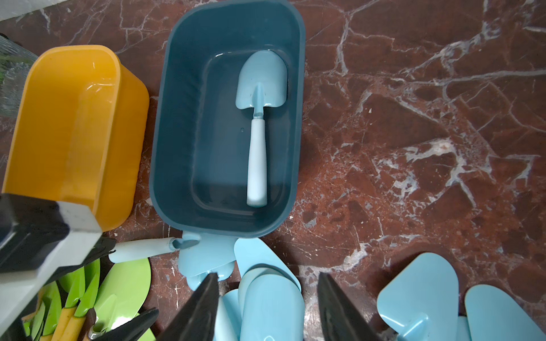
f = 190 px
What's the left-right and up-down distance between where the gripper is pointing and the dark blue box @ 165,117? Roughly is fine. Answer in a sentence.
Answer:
Shift 12 cm to the left and 4 cm up.
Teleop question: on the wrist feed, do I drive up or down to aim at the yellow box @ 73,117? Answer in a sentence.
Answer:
Go up to aim at the yellow box @ 73,117.
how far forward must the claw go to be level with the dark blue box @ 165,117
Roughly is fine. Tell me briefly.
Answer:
About 17 cm along the axis.
